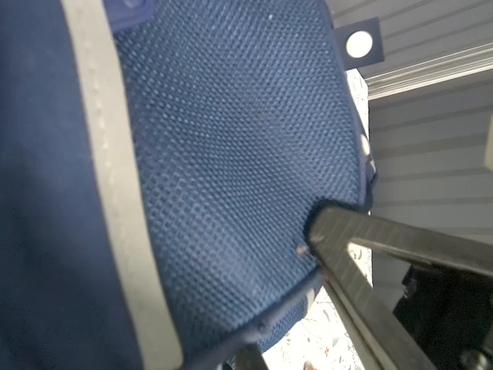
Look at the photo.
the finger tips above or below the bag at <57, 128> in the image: Below
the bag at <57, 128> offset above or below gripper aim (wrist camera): Up: 0.072 meters
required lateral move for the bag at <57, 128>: Left
